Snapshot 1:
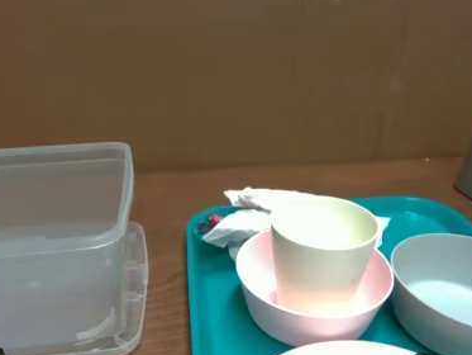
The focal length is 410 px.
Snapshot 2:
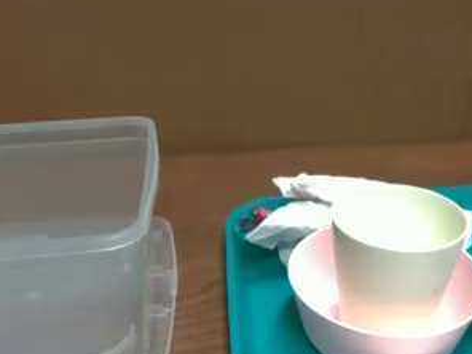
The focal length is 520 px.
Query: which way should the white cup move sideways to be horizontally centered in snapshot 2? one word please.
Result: left
